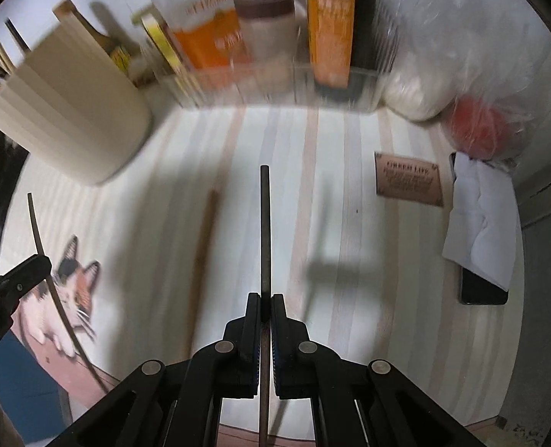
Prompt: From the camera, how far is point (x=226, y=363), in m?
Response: Roughly 0.070 m.

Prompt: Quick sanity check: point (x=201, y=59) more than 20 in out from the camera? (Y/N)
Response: N

